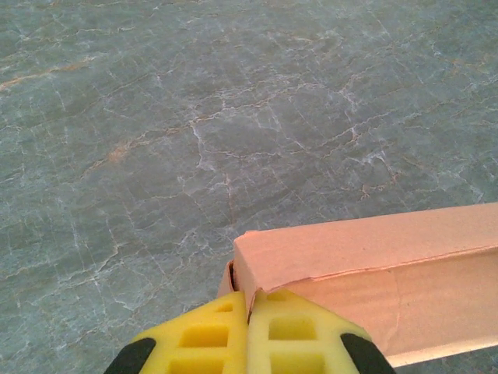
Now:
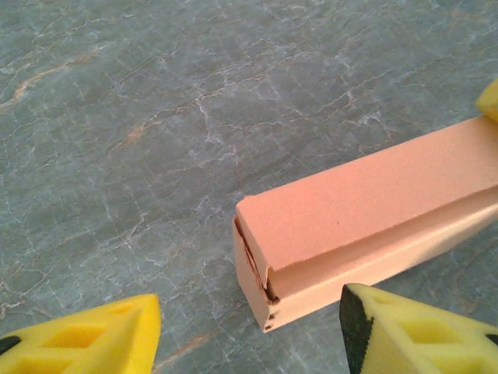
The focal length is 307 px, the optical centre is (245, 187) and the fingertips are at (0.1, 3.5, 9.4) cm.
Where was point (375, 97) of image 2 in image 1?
[379, 135]
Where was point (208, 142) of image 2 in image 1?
[199, 168]
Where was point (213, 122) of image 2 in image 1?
[207, 148]
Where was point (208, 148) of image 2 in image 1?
[199, 175]
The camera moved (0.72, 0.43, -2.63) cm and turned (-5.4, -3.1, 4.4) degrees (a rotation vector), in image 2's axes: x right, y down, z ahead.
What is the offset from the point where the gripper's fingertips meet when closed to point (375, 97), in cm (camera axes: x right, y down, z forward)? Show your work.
Same point in image 1: (379, 135)
Lens distortion: small
Corrected for the turn = (379, 135) rotated by (5.4, 3.1, -4.4) degrees = (397, 92)
Disparity in x = 397 - 375 = 22 px
Pixels from centre = 397 - 245 = 152 px
Depth = (focal length * move right - pixels from centre * move ahead) / disparity = (307 * 0.72 - 152 * (-2.63)) / 22 = (221.04 - (-399.76)) / 22 = 620.8 / 22 = 28.2 cm
Right of the camera: about 12.1 cm
Down from the camera: about -8.4 cm
From the fingertips = (right, down, depth) - fingertips = (12.1, -8.4, 28.2) - (0.1, 3.5, 9.4) = (12.0, -11.9, 18.8) cm
Is that point where the fingertips would close? no
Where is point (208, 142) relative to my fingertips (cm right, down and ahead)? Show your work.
Same point in image 1: (199, 168)
Lens distortion: small
Corrected for the turn = (199, 168) rotated by (5.4, 3.1, -4.4) degrees = (213, 142)
Disparity in x = 213 - 208 = 5 px, too small to triangulate
Depth: about 25.8 cm
Right of the camera = (x - centre x) * depth / focal length = (208 - 245) * 25.8 / 307 = -3.1 cm
Down from the camera = (y - centre y) * depth / focal length = (142 - 187) * 25.8 / 307 = -3.8 cm
From the fingertips = (right, down, depth) - fingertips = (-3.1, -3.8, 25.8) - (0.1, 3.5, 9.4) = (-3.2, -7.3, 16.4) cm
Is that point where the fingertips would close? no
